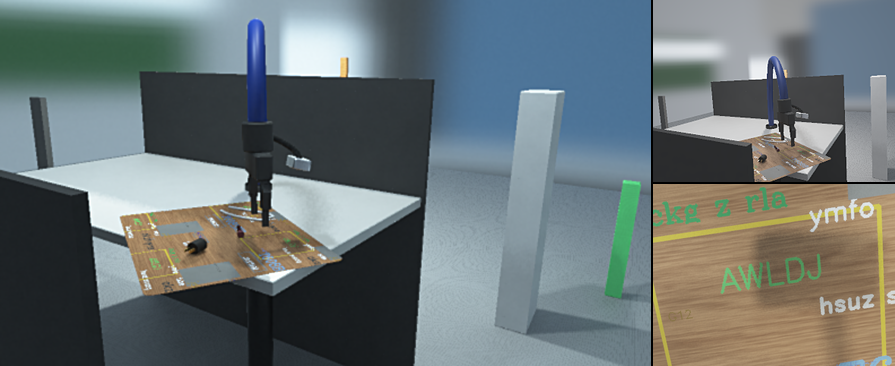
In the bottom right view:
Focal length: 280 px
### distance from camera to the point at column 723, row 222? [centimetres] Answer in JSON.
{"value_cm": 15.9}

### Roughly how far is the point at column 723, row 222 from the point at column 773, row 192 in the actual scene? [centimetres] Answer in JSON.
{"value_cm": 3.3}

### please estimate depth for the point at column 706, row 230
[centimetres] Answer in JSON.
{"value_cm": 15.8}

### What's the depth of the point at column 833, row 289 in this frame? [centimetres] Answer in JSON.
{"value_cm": 17.6}

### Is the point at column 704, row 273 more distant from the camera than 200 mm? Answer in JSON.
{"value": false}

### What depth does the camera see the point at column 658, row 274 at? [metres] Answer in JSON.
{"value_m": 0.157}

